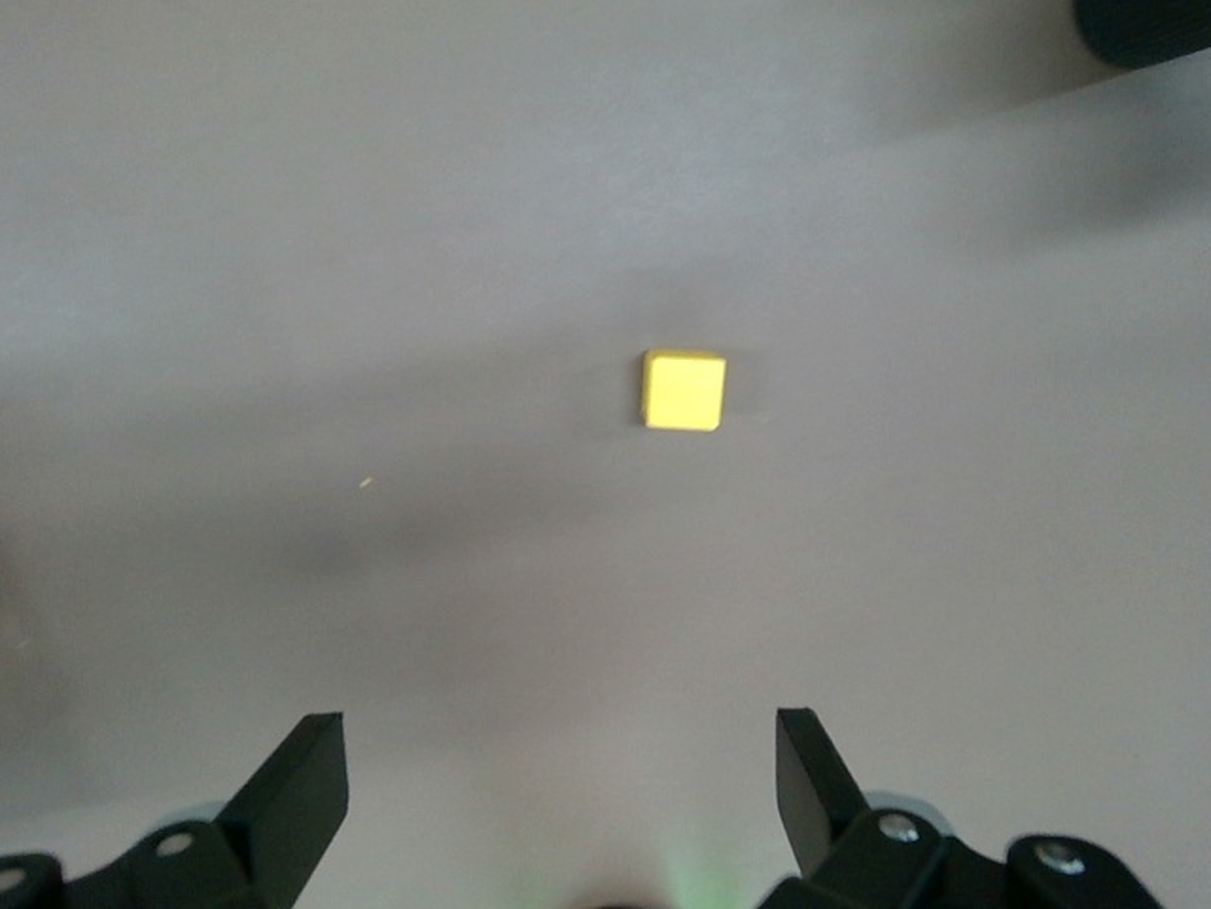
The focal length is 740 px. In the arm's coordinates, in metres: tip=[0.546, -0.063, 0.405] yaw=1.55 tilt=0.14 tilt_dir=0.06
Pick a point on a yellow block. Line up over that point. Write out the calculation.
Yellow block: at (684, 392)
Spot straight below the gripper: (584, 403)
Error right in the picture ≈ 0.071 m
Error up in the picture ≈ 0.014 m
Picture right, in the arm's axes = (cos(yaw), sin(yaw)) = (cos(1.55), sin(1.55)) = (0.021, 1.000)
Picture up, in the arm's axes = (-sin(yaw), cos(yaw)) = (-1.000, 0.021)
Move = error right × picture right + error up × picture up = 0.071 × (0.021, 1.000) + 0.014 × (-1.000, 0.021) = (-0.013, 0.071) m
Target = tip + move = (0.546, -0.063) + (-0.013, 0.071) = (0.533, 0.008) m
Distance to move = √((-0.013)² + 0.071²) = 0.072 m
Lined up already (within 0.02 m)? 0.072 ≥ 0.02, so no
